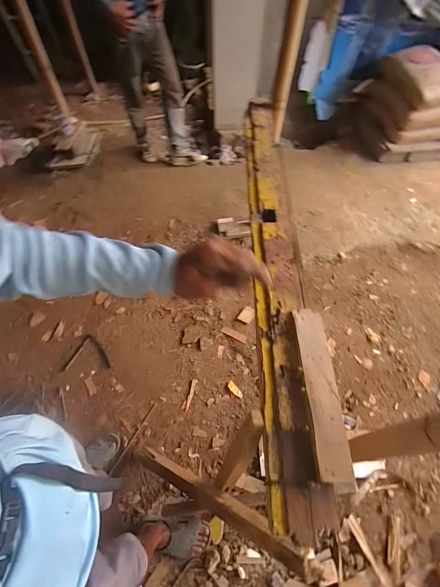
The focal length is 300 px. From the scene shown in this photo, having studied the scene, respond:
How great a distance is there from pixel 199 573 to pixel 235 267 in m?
1.213

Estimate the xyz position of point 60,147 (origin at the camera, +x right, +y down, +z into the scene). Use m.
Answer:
(-1.227, -1.118, 2.294)

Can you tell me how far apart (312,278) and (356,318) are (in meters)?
0.310

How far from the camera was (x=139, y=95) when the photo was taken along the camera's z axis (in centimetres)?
217.3

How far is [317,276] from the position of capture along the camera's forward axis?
1.644 metres

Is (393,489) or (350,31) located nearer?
(393,489)

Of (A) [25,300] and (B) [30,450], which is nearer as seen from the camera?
(B) [30,450]

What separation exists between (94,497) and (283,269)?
616mm

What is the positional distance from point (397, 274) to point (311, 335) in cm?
133.5

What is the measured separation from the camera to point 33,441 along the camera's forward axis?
17.68 inches

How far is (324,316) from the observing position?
1.570 m

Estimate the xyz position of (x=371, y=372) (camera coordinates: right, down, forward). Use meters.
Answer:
(0.722, 0.375, 1.428)

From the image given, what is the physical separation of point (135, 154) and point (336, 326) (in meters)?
2.004

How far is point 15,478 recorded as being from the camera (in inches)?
14.84

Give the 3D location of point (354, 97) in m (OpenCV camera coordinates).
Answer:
(1.047, -1.529, 2.331)

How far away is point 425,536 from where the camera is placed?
1079 millimetres

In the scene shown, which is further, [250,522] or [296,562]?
[250,522]

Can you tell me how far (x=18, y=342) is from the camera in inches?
59.03

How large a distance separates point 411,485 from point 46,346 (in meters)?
1.712

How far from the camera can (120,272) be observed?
36.8cm

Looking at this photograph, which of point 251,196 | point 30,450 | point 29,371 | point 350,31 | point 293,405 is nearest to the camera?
point 30,450

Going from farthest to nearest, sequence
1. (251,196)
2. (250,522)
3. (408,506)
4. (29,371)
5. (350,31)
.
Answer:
(350,31)
(29,371)
(408,506)
(251,196)
(250,522)

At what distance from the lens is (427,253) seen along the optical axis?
5.693 ft
